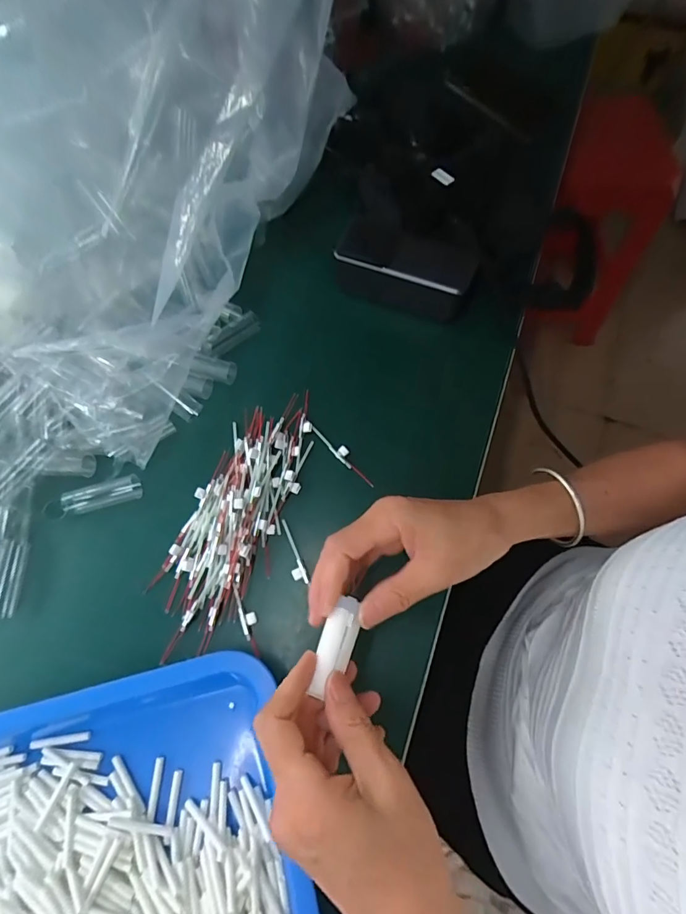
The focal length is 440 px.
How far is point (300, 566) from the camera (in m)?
0.355
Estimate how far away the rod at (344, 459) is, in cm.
38.8
